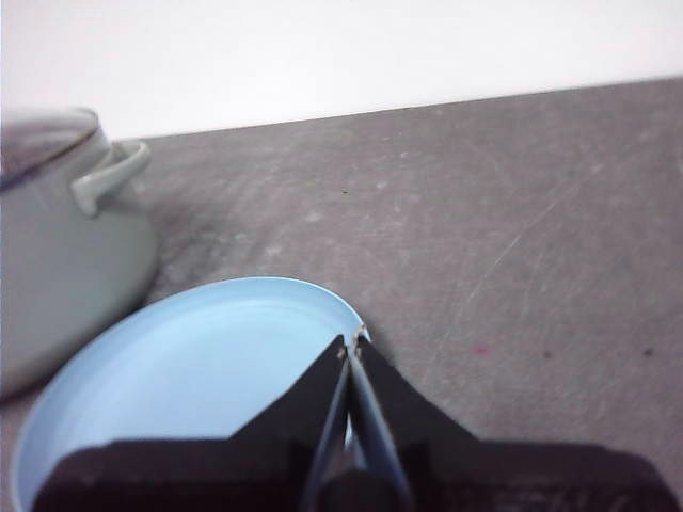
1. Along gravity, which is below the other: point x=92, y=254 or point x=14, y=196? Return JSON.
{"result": "point x=92, y=254"}
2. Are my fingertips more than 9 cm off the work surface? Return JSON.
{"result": true}
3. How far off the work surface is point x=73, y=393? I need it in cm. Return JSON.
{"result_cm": 1.7}
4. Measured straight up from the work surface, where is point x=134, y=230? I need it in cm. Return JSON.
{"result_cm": 6.7}
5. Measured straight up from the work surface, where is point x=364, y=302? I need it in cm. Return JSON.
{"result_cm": 0.0}
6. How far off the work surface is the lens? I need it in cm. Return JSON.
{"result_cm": 21.7}
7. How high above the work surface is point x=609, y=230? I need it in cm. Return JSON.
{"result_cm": 0.0}
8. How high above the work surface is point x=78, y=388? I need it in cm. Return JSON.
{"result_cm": 1.6}
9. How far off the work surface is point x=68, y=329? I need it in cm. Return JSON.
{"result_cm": 4.1}
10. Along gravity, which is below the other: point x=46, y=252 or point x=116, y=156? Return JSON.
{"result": "point x=46, y=252"}
